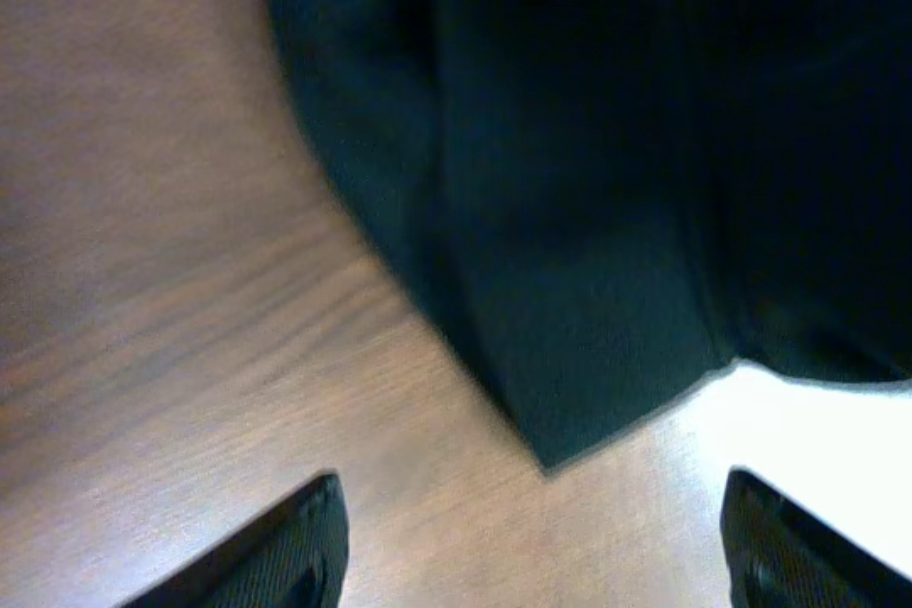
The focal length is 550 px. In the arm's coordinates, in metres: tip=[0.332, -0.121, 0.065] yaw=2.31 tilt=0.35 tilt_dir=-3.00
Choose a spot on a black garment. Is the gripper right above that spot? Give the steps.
Black garment: pixel (666, 186)
Spot straight below the gripper: (486, 377)
Gap right in the image ~ 0.055 m
Gap up in the image ~ 0.058 m
Image right, in the arm's axes = (cos(yaw), sin(yaw)) = (cos(2.31), sin(2.31)) = (-0.674, 0.739)
Image up, in the arm's axes = (-sin(yaw), cos(yaw)) = (-0.739, -0.674)
Move = gap right * image right + gap up * image up = 0.055 * (-0.674, 0.739) + 0.058 * (-0.739, -0.674) = (-0.080, 0.002) m
New position = tip + move = (0.332, -0.121) + (-0.080, 0.002) = (0.252, -0.119) m
Distance to move = sqrt((-0.080)**2 + 0.002**2) = 0.080 m
Lined up (within 0.02 m)? 0.080 >= 0.02, so no
